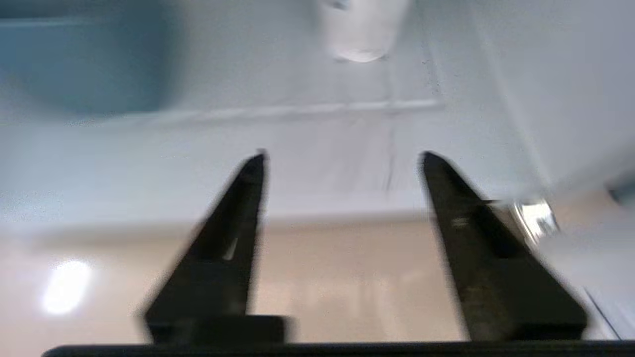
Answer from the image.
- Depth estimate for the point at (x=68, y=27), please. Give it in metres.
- Approx. 0.142 metres.
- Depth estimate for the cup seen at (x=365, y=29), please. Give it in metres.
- Approx. 0.194 metres.
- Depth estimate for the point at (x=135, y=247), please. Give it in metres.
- Approx. 0.235 metres.
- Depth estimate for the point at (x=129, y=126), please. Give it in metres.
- Approx. 0.212 metres.
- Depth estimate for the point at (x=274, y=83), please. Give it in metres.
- Approx. 0.221 metres.
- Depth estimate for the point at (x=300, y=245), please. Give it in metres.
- Approx. 0.232 metres.
